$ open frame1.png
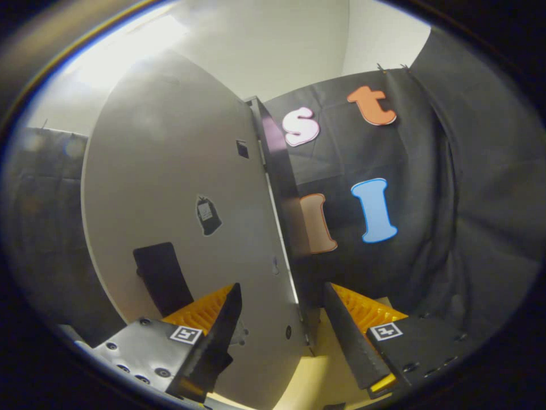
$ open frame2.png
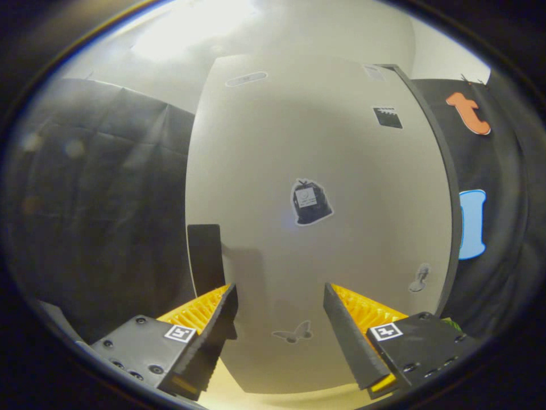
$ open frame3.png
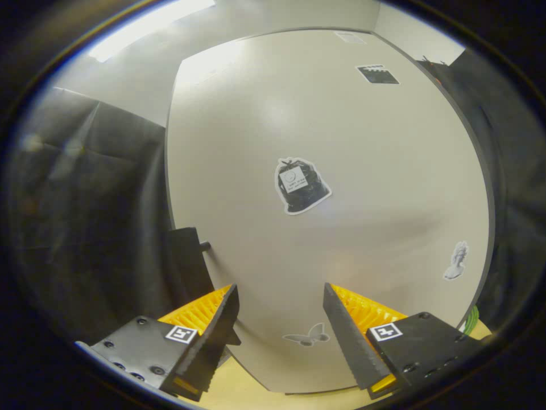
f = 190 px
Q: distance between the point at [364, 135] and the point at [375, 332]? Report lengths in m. 0.194
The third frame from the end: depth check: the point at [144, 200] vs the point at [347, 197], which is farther point at [347, 197]
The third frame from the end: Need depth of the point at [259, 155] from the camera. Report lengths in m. 0.479
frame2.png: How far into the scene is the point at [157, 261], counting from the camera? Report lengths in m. 0.638
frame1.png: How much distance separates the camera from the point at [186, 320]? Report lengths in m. 0.080
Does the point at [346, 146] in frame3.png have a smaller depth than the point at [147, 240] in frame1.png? No.
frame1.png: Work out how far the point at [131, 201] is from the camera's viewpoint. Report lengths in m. 0.132
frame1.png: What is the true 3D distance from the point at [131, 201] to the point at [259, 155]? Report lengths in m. 0.388
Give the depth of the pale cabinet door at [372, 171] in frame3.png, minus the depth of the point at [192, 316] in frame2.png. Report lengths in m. 0.076
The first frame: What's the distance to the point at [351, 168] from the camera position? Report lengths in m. 0.698
